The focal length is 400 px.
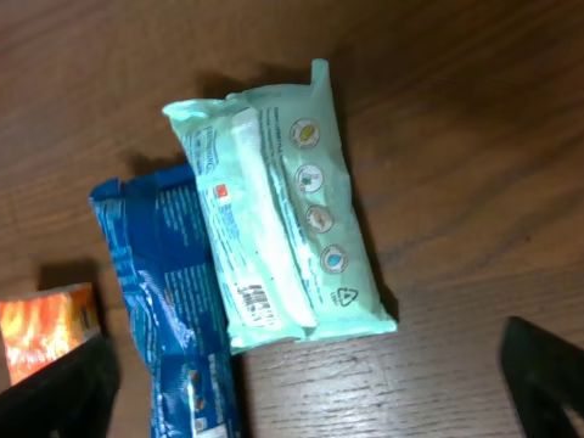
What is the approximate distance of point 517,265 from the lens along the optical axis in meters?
0.168

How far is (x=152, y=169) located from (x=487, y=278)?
0.181 metres

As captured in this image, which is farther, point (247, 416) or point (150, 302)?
point (247, 416)

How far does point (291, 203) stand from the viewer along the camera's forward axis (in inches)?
6.59

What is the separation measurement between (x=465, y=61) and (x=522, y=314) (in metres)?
0.112

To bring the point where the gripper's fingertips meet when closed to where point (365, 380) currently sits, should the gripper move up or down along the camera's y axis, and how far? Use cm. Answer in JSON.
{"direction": "down", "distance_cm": 4.5}

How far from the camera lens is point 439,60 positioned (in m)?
0.171

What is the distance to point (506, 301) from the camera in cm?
17.0

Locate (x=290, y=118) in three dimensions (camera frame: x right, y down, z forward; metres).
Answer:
(-0.001, -0.042, 0.164)

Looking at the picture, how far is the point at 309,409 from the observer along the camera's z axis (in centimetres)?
20.6

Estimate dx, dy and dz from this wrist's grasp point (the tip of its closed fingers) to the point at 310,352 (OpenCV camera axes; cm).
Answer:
(0.9, 3.4, 10.8)

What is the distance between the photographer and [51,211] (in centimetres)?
25.1

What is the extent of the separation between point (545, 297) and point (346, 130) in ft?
0.372

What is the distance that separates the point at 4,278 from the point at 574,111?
342 mm

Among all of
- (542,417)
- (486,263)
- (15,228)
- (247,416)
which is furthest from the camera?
(15,228)

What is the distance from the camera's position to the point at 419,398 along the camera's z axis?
0.612ft

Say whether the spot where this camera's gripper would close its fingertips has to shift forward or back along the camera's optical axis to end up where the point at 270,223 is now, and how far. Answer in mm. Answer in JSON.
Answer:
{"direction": "forward", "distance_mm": 75}

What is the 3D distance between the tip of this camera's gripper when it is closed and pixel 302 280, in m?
0.081

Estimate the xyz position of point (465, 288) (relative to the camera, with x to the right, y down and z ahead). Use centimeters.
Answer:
(7.8, 3.1, 17.5)

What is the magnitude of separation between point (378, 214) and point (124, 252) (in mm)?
124

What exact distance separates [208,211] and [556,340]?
0.140 metres

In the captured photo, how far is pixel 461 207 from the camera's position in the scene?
0.173m

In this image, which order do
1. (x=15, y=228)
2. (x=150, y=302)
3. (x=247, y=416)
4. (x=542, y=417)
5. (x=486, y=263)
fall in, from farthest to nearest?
(x=15, y=228), (x=247, y=416), (x=150, y=302), (x=486, y=263), (x=542, y=417)

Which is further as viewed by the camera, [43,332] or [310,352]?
[43,332]

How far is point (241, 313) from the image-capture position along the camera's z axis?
7.61 inches

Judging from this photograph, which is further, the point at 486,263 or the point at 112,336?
the point at 112,336

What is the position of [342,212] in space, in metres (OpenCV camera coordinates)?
(0.022, -0.003, 0.173)
